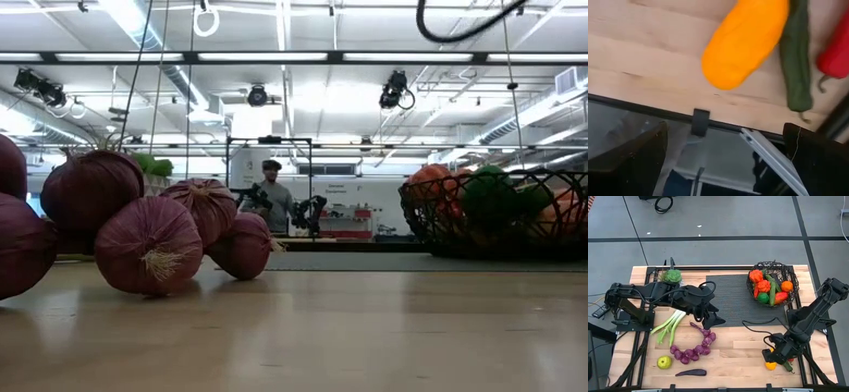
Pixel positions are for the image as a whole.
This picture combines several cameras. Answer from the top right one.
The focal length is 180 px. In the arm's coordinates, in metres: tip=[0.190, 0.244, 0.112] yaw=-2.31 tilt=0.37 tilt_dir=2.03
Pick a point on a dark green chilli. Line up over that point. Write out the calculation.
Dark green chilli: pixel (797, 60)
Spot straight below the gripper: (734, 69)
Error right in the picture: about 0.061 m
Error up in the picture: about 0.001 m
Picture right, in the arm's axes = (cos(yaw), sin(yaw)) = (cos(-2.31), sin(-2.31)) = (-0.674, -0.739)
Picture up, in the arm's axes = (-sin(yaw), cos(yaw)) = (0.739, -0.674)
Move = error right * picture right + error up * picture up = 0.061 * (-0.674, -0.739) + 0.001 * (0.739, -0.674) = (-0.040, -0.046) m
New position = tip + move = (0.190, 0.244) + (-0.040, -0.046) = (0.150, 0.198) m
Distance to move = sqrt((-0.040)^2 + (-0.046)^2) = 0.061 m
Lined up to begin with (within 0.02 m)? 0.061 >= 0.02, so no
